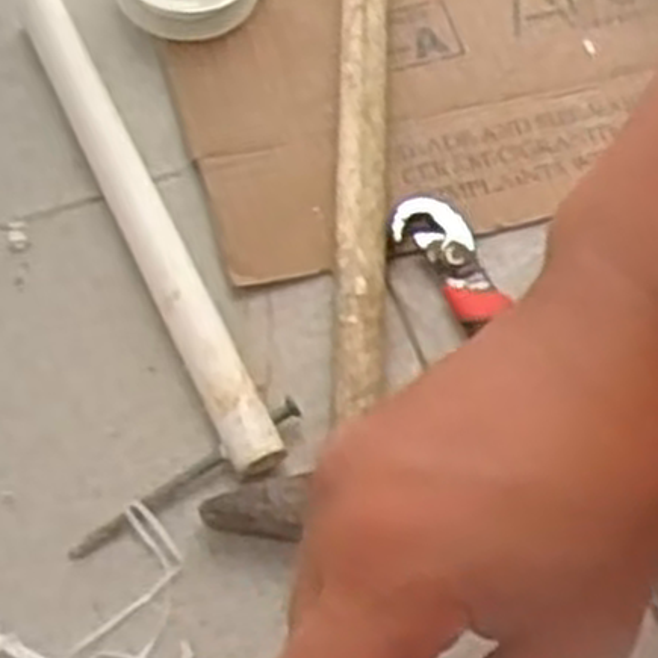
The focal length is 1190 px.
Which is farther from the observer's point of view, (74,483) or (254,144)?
(254,144)

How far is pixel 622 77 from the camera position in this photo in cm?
53.3

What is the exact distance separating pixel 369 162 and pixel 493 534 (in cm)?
26.2

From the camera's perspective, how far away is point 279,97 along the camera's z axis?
1.709 ft

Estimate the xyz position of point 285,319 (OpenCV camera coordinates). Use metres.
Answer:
(-0.017, -0.004, 0.482)

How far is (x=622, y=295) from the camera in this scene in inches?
10.75

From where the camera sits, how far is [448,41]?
1.762ft

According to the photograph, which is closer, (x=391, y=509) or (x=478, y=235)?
(x=391, y=509)

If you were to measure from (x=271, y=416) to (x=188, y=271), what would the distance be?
6.7cm

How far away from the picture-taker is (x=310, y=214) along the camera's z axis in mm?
493

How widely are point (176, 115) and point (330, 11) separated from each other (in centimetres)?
8.9

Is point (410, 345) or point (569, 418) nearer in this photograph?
point (569, 418)

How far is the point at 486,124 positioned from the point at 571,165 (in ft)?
0.136

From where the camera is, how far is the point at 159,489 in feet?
1.465

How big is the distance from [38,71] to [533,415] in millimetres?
346

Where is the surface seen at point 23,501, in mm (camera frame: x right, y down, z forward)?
(-112, 63, 450)

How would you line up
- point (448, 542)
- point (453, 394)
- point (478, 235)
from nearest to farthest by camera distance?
point (448, 542) < point (453, 394) < point (478, 235)

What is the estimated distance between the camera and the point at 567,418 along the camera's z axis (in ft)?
0.846

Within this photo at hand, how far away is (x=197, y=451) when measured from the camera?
0.459 metres

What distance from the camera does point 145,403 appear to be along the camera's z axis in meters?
0.465

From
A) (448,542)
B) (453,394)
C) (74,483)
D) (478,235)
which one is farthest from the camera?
(478,235)

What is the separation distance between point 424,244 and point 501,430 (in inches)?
9.20

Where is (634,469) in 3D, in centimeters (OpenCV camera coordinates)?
(6.7, 3.1, 26.1)
